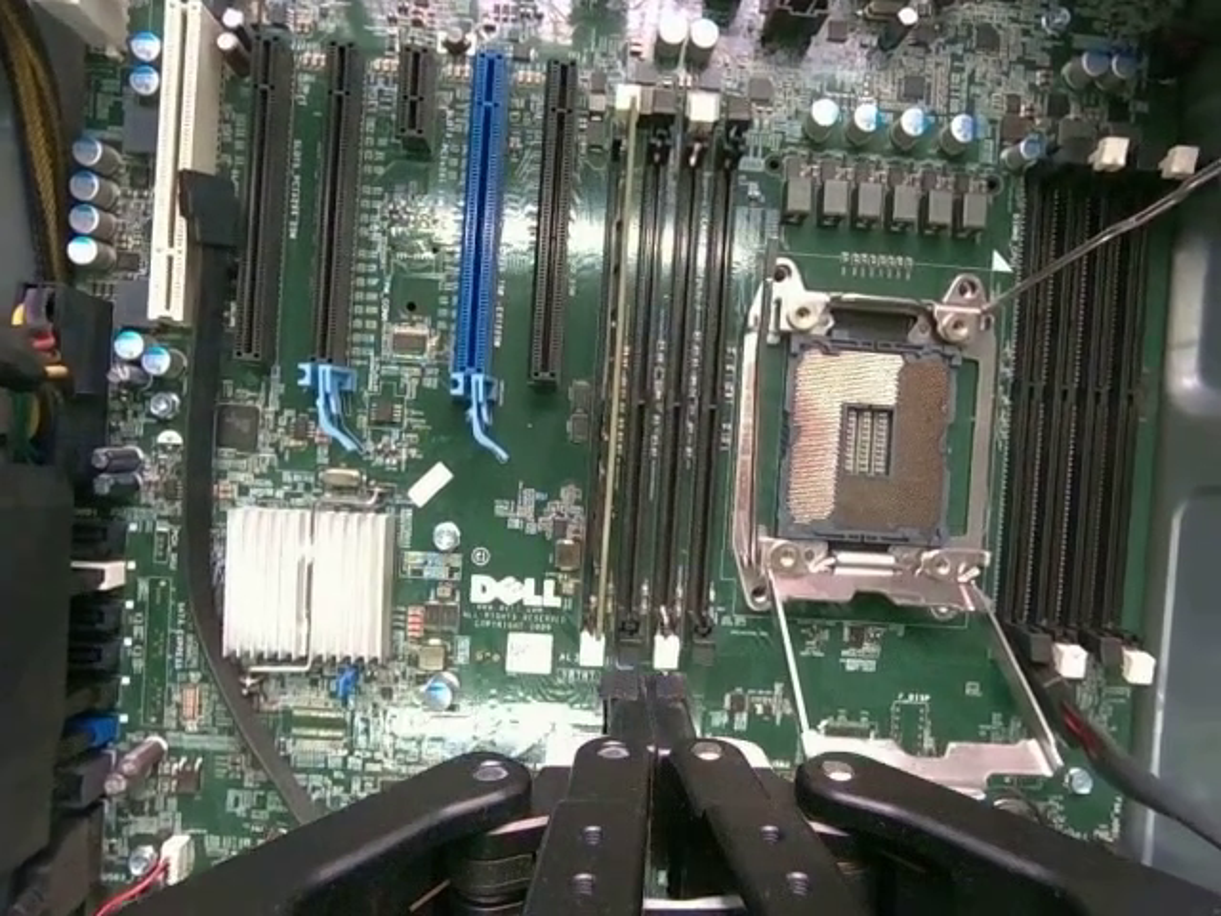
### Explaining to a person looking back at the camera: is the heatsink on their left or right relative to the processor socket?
right

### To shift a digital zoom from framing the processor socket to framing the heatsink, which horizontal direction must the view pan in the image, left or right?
left

